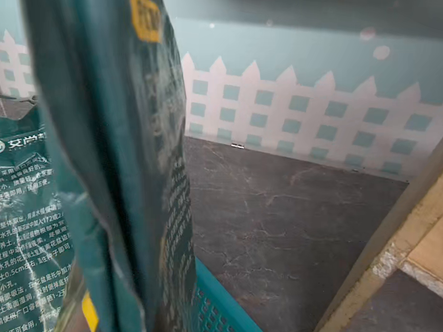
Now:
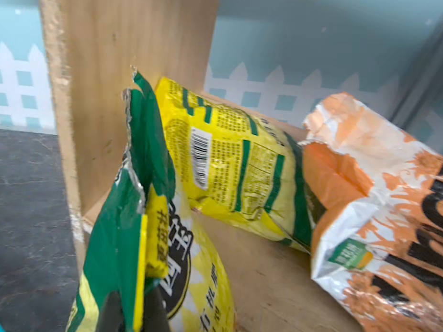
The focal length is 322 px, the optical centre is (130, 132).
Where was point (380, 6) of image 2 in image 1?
out of view
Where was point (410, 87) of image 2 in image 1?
out of view
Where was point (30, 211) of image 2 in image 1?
[216, 218]
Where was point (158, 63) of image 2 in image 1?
out of view
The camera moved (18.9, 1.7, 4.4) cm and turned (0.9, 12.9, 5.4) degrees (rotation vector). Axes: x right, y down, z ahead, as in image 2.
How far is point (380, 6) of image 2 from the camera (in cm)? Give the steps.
Same point in image 1: out of view, so can't triangulate
Depth ~ 46.4 cm
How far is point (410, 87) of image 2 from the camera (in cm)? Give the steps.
Same point in image 1: out of view, so can't triangulate
Depth ~ 51.4 cm
